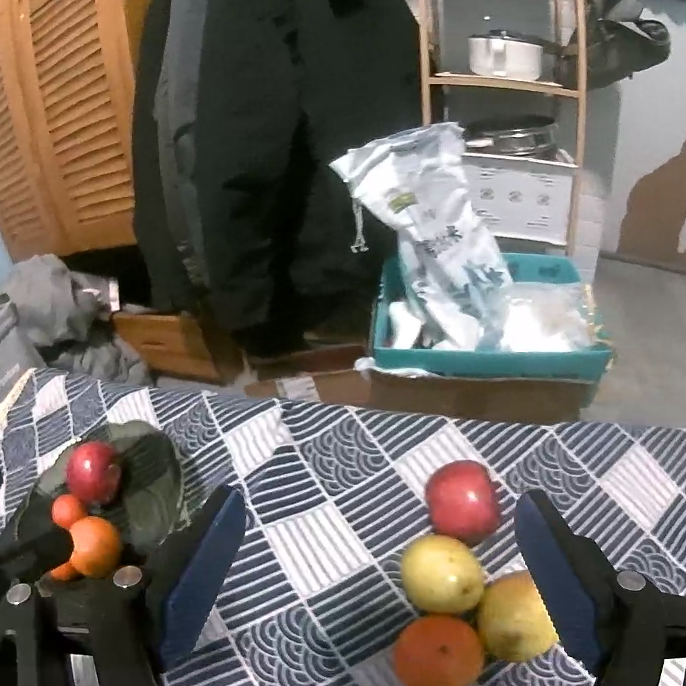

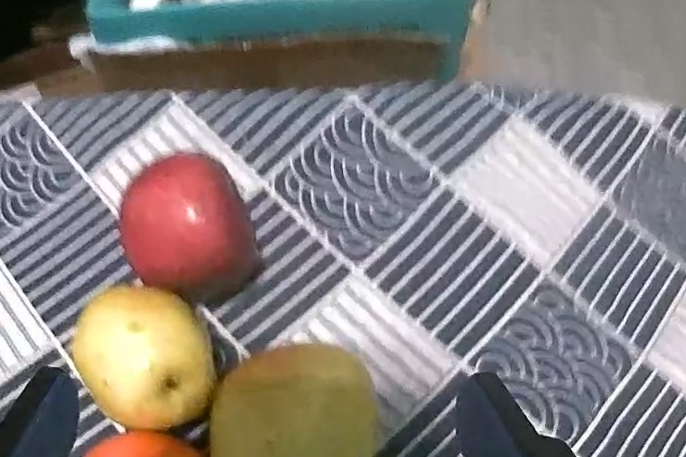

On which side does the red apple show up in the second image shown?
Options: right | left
left
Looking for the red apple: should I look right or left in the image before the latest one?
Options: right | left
right
